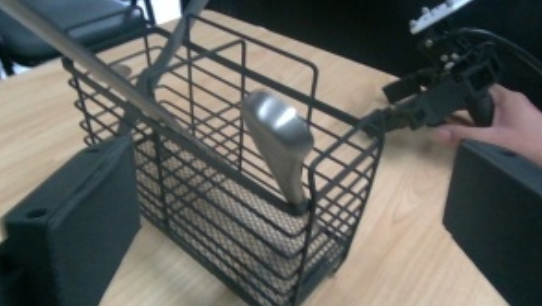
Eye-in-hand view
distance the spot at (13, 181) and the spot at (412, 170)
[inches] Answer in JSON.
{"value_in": 14.5}
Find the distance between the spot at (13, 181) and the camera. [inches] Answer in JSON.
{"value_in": 13.6}
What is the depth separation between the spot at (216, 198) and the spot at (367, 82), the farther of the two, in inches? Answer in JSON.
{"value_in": 7.7}
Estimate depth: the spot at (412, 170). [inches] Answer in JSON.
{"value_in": 15.4}
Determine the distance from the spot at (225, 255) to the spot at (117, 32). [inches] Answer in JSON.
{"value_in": 35.1}
